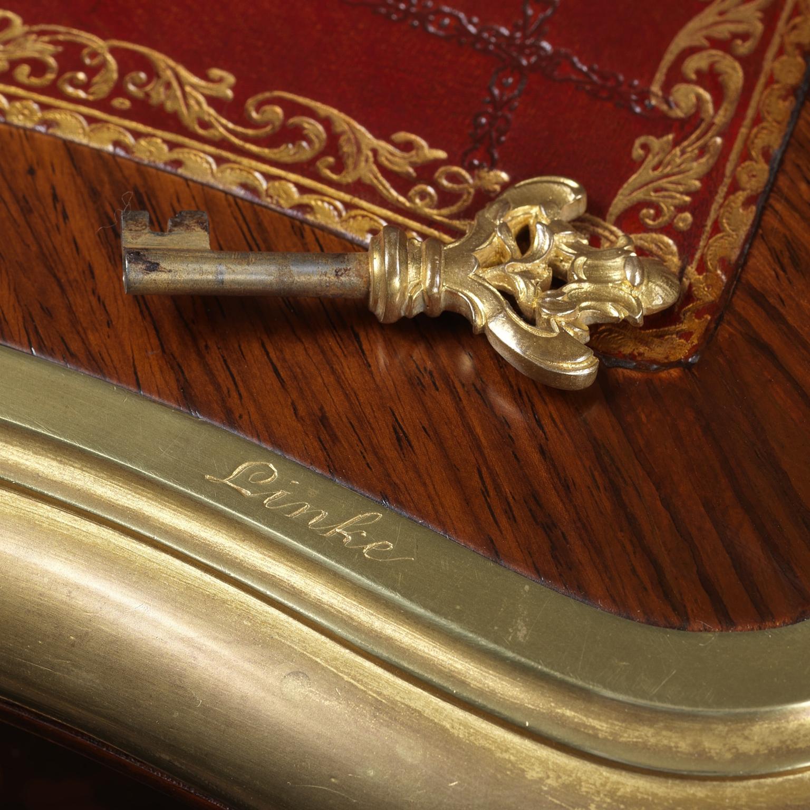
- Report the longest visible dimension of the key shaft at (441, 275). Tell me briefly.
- At full length, the key shaft at (441, 275) measures close to 68 millimetres.
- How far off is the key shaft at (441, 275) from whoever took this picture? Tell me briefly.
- The z-distance from the camera to the key shaft at (441, 275) is 178 millimetres.
